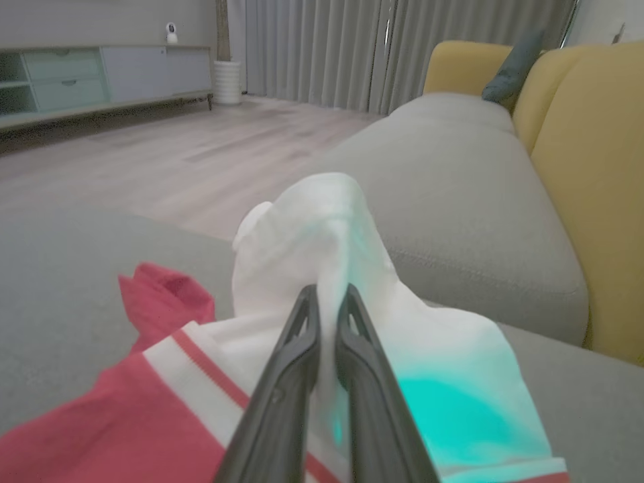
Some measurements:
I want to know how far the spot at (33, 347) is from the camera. ~22.9 cm
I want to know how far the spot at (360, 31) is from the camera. ~328.1 cm
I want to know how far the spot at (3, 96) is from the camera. ~171.4 cm
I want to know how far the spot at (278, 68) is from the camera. ~371.3 cm
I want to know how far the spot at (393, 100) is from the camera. ~344.7 cm
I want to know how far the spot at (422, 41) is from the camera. ~313.9 cm
